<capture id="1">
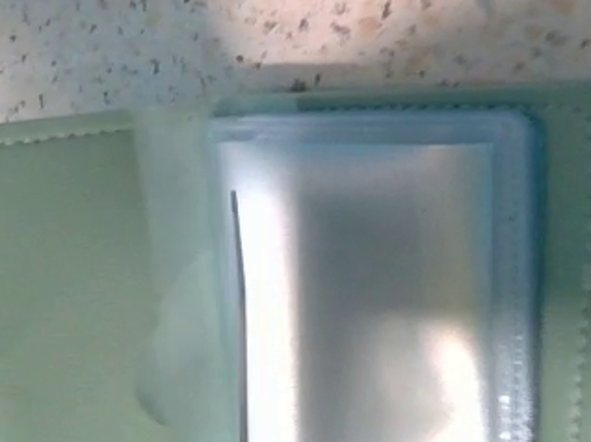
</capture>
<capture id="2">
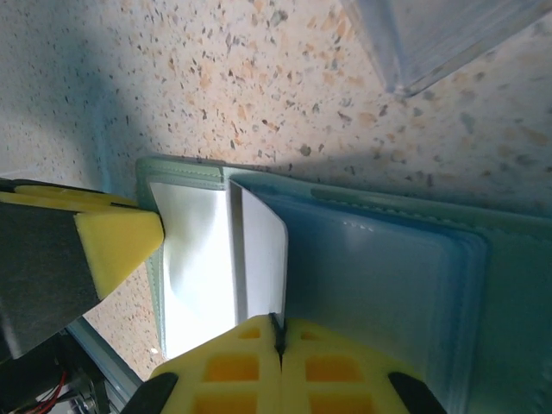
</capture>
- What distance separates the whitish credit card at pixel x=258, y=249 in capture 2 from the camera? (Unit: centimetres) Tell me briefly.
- Roughly 11.3 centimetres from the viewpoint.
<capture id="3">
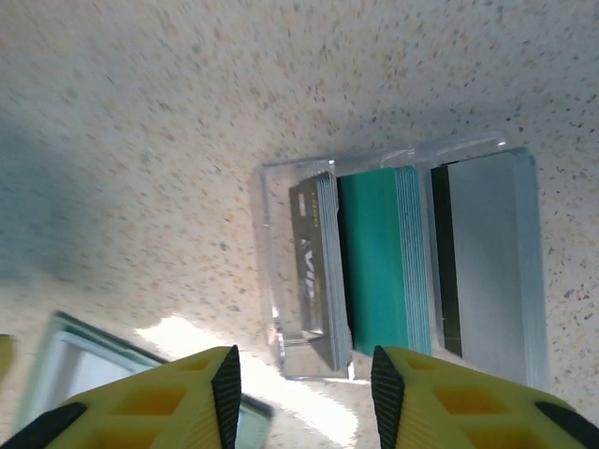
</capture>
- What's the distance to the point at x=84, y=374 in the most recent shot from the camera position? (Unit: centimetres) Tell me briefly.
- Maybe 23.2 centimetres.
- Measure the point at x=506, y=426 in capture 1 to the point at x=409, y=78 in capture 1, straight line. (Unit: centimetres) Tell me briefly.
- Roughly 6.2 centimetres in a straight line.
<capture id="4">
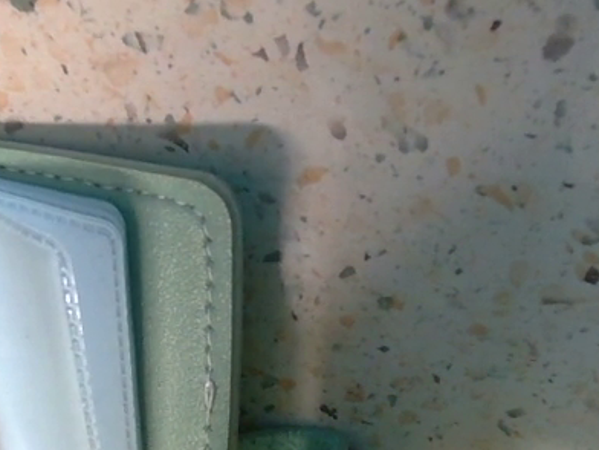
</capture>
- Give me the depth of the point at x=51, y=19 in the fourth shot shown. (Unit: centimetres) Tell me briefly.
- Close to 7.6 centimetres.
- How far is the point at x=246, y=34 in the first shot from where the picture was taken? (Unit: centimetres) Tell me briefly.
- It's roughly 15.4 centimetres from the lens.
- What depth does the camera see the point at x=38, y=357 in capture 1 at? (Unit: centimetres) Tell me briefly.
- About 13.4 centimetres.
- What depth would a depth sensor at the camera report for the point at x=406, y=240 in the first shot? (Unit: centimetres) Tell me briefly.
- Roughly 12.9 centimetres from the viewpoint.
